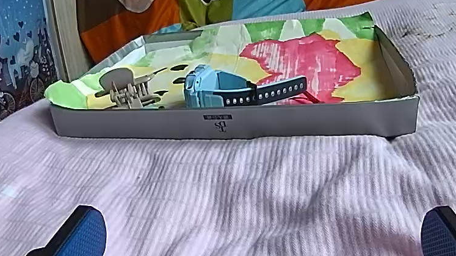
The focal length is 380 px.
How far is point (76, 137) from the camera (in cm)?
33.6
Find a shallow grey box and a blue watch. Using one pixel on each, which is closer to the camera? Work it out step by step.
Shallow grey box: at (390, 116), depth: about 28.1 cm
Blue watch: at (207, 86), depth: about 34.2 cm
Depths: 28.1 < 34.2
Closer to the camera: shallow grey box
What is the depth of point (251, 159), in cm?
27.6
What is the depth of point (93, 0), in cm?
141.2
